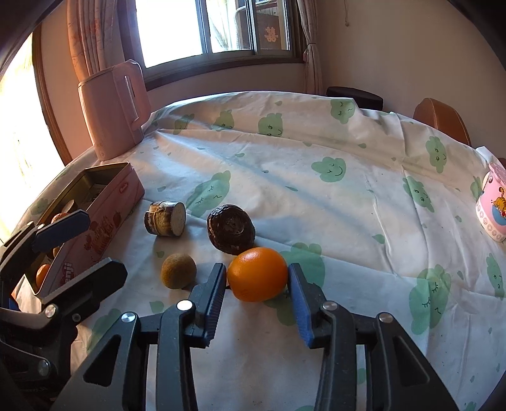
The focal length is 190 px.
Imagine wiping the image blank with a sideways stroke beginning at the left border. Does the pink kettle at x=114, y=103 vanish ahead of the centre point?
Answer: Yes.
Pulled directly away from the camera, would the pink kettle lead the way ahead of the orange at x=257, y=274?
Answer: Yes.
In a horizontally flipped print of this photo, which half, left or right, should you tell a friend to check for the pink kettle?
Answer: Right.
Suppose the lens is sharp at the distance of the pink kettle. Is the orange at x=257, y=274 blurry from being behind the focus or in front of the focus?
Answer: In front of the focus.
